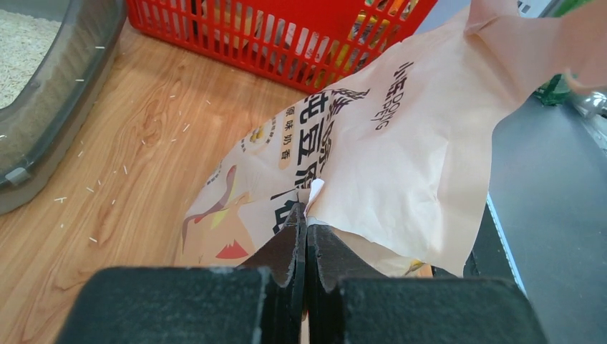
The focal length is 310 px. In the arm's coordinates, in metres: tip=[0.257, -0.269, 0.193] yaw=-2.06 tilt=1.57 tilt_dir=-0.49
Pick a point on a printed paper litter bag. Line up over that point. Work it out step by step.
Printed paper litter bag: pixel (386, 135)
Going straight down, the gripper lands at: (306, 211)
Error right in the image: about 0.029 m
Error up in the image: about 0.021 m
Image right, in the arm's axes = (cos(yaw), sin(yaw)) = (cos(-2.06), sin(-2.06)) = (-0.470, -0.883)
Image up, in the arm's axes = (-sin(yaw), cos(yaw)) = (0.883, -0.470)
Move = error right * image right + error up * image up = 0.029 * (-0.470, -0.883) + 0.021 * (0.883, -0.470) = (0.005, -0.035) m
Target = tip + move = (0.257, -0.269) + (0.005, -0.035) = (0.262, -0.304) m
Length of the move = sqrt(0.005^2 + (-0.035)^2) = 0.035 m
Lined up already (within 0.02 m)? 0.035 >= 0.02, so no
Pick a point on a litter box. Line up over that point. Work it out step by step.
Litter box: pixel (59, 34)
Going straight down, the gripper lands at: (306, 211)
Error right in the image: about -0.234 m
Error up in the image: about 0.215 m
Image right, in the arm's axes = (cos(yaw), sin(yaw)) = (cos(-2.06), sin(-2.06)) = (-0.470, -0.883)
Image up, in the arm's axes = (-sin(yaw), cos(yaw)) = (0.883, -0.470)
Move = error right * image right + error up * image up = -0.234 * (-0.470, -0.883) + 0.215 * (0.883, -0.470) = (0.300, 0.106) m
Target = tip + move = (0.257, -0.269) + (0.300, 0.106) = (0.557, -0.163) m
Length of the move = sqrt(0.300^2 + 0.106^2) = 0.318 m
Lined up already (within 0.02 m)? 0.318 >= 0.02, so no
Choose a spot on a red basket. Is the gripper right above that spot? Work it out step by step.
Red basket: pixel (302, 42)
Going straight down, the gripper lands at: (306, 211)
Error right in the image: about 0.013 m
Error up in the image: about 0.338 m
Image right, in the arm's axes = (cos(yaw), sin(yaw)) = (cos(-2.06), sin(-2.06)) = (-0.470, -0.883)
Image up, in the arm's axes = (-sin(yaw), cos(yaw)) = (0.883, -0.470)
Move = error right * image right + error up * image up = 0.013 * (-0.470, -0.883) + 0.338 * (0.883, -0.470) = (0.292, -0.170) m
Target = tip + move = (0.257, -0.269) + (0.292, -0.170) = (0.549, -0.439) m
Length of the move = sqrt(0.292^2 + (-0.170)^2) = 0.338 m
Lined up (within 0.02 m)? 0.338 >= 0.02, so no
